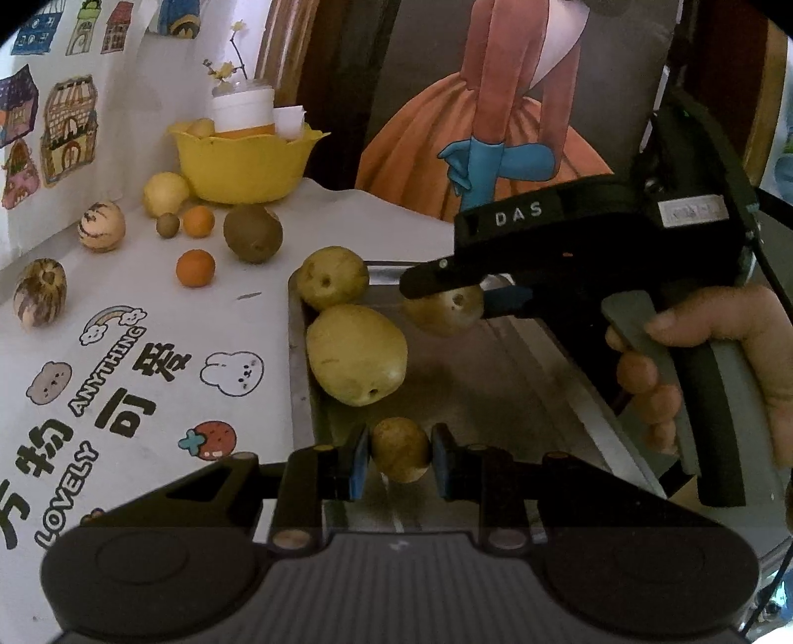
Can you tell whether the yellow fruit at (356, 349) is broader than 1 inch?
yes
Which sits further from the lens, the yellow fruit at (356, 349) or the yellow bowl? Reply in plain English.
Given the yellow bowl and the yellow fruit at (356, 349), the farther one from the lens is the yellow bowl.
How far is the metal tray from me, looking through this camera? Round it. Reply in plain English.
From where the picture was taken, the metal tray is about 10 inches away.
